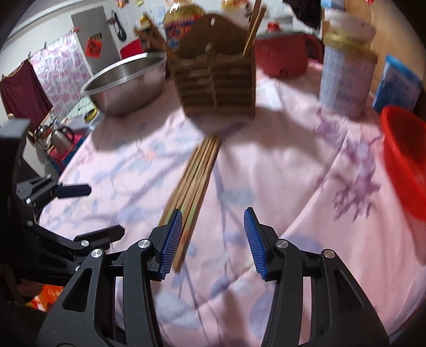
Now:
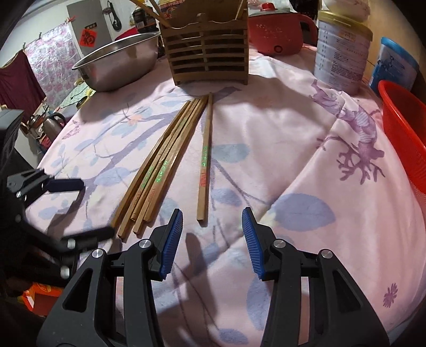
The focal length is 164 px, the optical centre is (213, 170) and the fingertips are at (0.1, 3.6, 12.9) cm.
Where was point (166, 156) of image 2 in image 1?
[183, 199]
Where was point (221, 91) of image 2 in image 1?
[230, 128]
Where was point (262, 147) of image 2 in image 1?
[267, 192]
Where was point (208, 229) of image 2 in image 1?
[220, 265]
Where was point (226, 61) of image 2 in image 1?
[234, 97]
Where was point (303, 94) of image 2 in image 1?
[307, 127]
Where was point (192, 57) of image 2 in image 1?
[202, 92]
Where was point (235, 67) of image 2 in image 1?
[243, 103]
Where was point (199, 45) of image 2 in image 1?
[208, 80]
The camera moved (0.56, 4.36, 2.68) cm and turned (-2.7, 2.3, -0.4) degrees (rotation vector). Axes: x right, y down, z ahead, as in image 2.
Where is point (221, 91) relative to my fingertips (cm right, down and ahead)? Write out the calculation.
Same point in image 1: (230, 128)
Lens distortion: too large to triangulate
Depth ≈ 24.8 cm
Right of the camera ≈ 1.4 cm
Down from the camera ≈ -13.1 cm
Offset = (right, down, depth) - fingertips = (1.4, -13.1, 24.8) - (0.1, 3.6, 12.9) = (1.3, -16.7, 11.9) cm
If I closed now, would that point be between the fingertips? no
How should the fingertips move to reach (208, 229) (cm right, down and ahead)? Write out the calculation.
Same point in image 1: (220, 265)
Lens distortion: too large to triangulate
Depth ≈ 12.9 cm
Right of the camera ≈ -0.4 cm
Down from the camera ≈ 4.8 cm
Offset = (right, down, depth) - fingertips = (-0.4, 4.8, 12.9) - (0.1, 3.6, 12.9) = (-0.5, 1.2, 0.0) cm
If I closed now, would that point be between the fingertips? maybe
